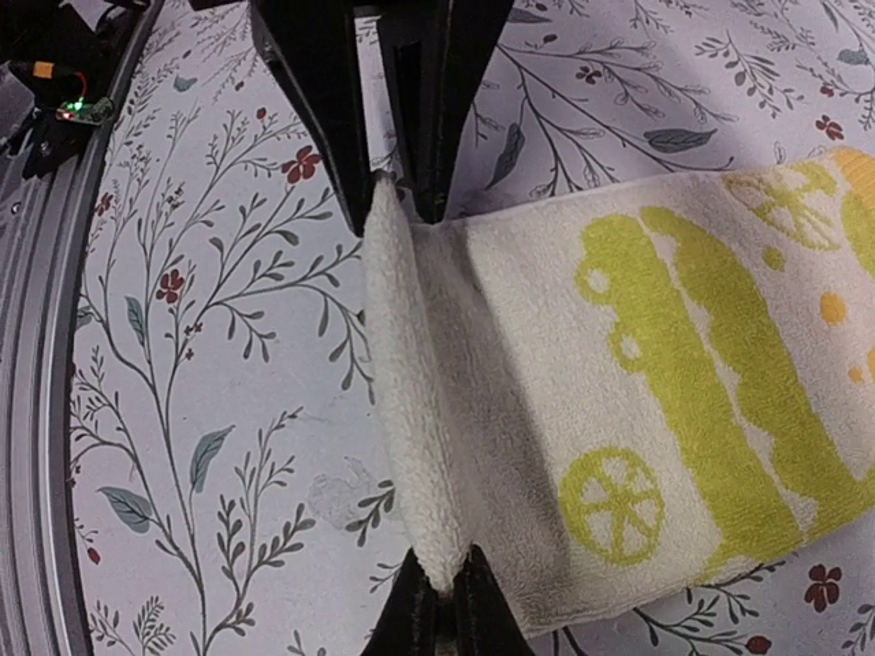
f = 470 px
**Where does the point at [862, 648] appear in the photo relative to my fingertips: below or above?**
below

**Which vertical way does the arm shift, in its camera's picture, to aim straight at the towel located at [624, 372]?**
up

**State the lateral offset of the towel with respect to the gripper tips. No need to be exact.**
right: 5 cm

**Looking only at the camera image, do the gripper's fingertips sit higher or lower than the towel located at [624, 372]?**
lower

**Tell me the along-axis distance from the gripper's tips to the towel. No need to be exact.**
5 cm

